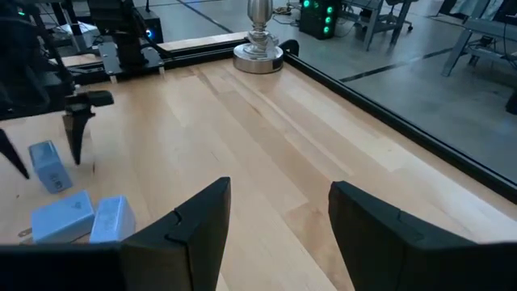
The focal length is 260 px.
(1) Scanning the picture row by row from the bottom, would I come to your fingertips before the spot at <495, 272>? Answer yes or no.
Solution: No.
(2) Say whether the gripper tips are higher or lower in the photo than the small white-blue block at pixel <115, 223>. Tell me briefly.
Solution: The gripper tips are higher in the photo.
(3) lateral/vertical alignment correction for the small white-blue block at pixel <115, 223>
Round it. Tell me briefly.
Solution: Adjust 15 cm to the left and 11 cm down.
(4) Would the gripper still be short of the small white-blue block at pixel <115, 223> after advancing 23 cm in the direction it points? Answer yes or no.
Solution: No.
